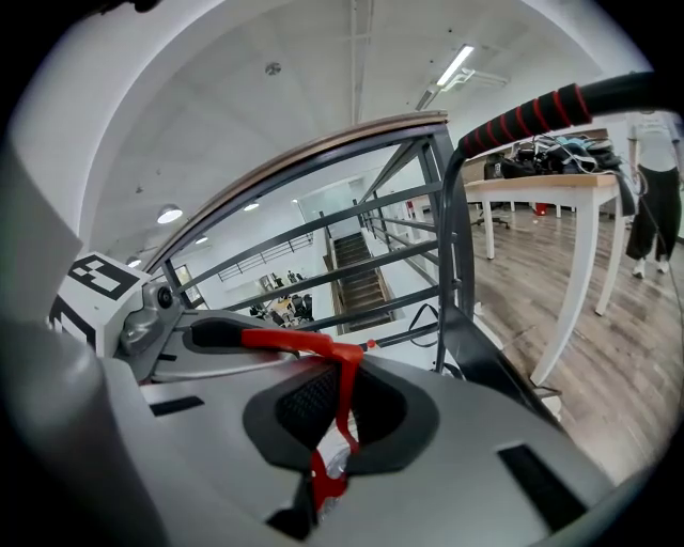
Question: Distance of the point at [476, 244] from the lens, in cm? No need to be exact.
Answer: 172

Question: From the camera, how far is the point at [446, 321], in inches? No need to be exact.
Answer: 13

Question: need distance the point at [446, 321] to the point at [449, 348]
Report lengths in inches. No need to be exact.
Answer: 3

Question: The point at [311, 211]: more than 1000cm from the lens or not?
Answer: no

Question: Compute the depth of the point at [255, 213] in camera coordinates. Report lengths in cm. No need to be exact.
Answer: 591

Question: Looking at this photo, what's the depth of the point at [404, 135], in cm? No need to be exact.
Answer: 37

